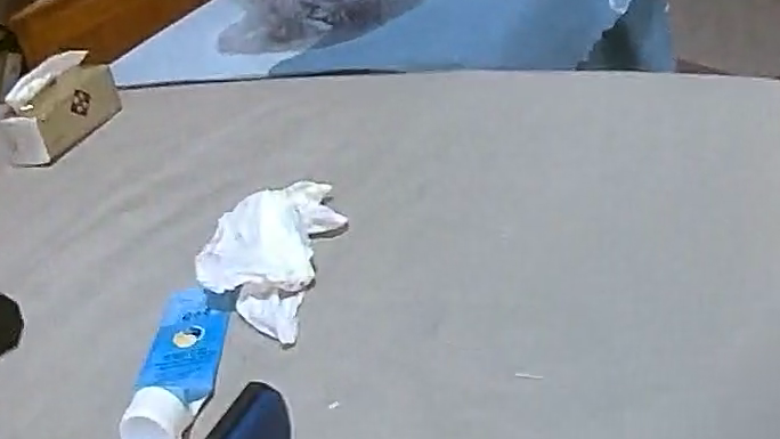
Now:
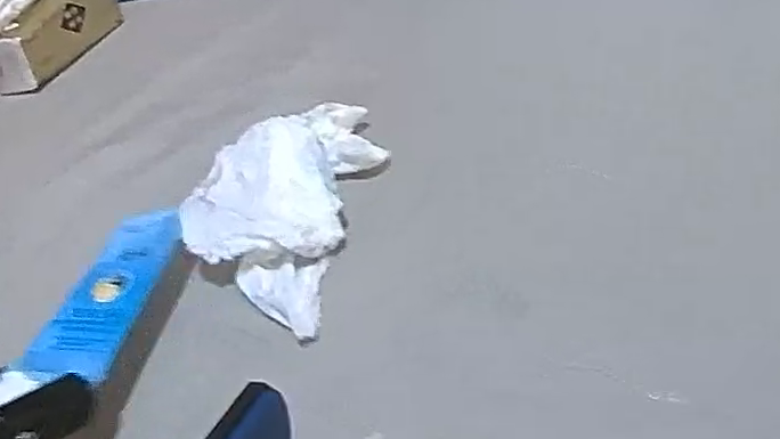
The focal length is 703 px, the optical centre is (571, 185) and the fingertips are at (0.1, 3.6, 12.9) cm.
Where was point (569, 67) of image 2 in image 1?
[489, 155]
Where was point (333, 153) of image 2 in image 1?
[307, 218]
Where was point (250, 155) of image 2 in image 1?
[245, 219]
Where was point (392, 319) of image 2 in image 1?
[351, 333]
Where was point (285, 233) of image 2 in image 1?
[272, 272]
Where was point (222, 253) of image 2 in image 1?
[226, 286]
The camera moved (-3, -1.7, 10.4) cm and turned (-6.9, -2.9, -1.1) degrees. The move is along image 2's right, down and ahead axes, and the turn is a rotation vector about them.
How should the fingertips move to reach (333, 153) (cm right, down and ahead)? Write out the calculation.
Same point in image 1: (307, 218)
Lens distortion: too large to triangulate
Depth by eye ≈ 28.9 cm
Right of the camera ≈ -10.2 cm
Down from the camera ≈ -1.4 cm
From the fingertips = (right, down, depth) − fingertips = (-10.2, -1.4, 28.9) − (0.1, 3.6, 12.9) = (-10.3, -5.0, 16.0) cm
Between the fingers? no
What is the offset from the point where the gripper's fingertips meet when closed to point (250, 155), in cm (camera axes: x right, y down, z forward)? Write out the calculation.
Same point in image 1: (245, 219)
Lens distortion: too large to triangulate
Depth by eye ≈ 27.7 cm
Right of the camera ≈ -13.7 cm
Down from the camera ≈ -1.3 cm
From the fingertips = (right, down, depth) − fingertips = (-13.7, -1.3, 27.7) − (0.1, 3.6, 12.9) = (-13.8, -4.9, 14.8) cm
Between the fingers? no
